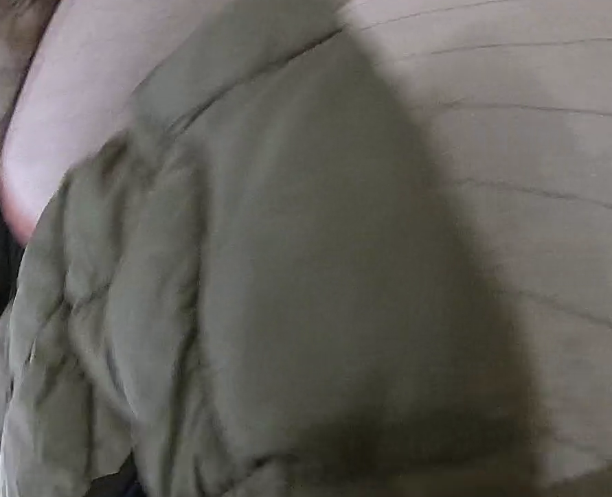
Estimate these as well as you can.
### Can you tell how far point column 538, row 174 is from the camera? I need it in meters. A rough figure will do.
Approx. 0.14 meters

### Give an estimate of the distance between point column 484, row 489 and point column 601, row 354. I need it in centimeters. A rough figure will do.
Approx. 6 centimeters

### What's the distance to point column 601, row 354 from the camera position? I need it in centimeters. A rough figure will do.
Approx. 10 centimeters

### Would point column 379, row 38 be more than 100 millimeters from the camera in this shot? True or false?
True

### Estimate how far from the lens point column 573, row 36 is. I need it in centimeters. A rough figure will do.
Approx. 14 centimeters

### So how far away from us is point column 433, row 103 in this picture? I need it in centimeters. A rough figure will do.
Approx. 19 centimeters

